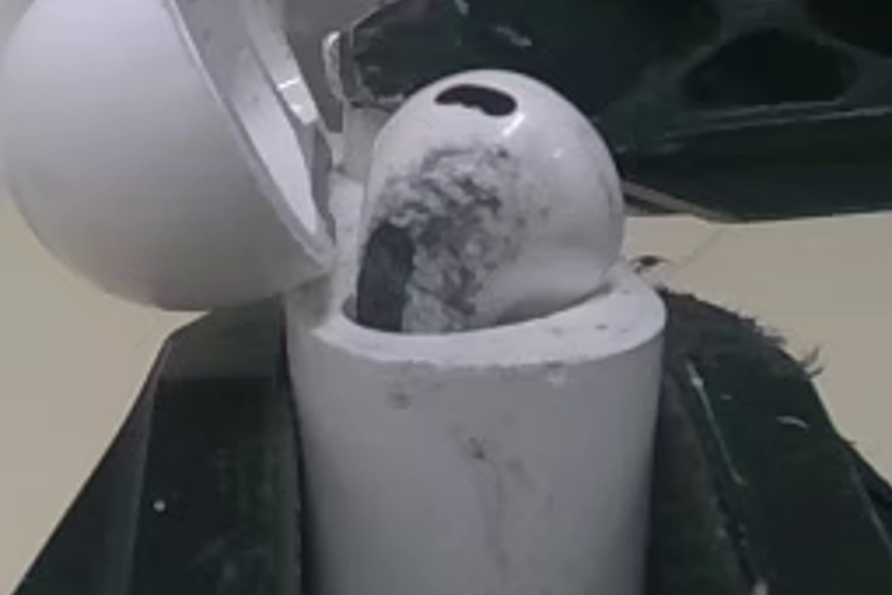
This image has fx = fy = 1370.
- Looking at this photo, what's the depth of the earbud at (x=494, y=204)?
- 3 inches.
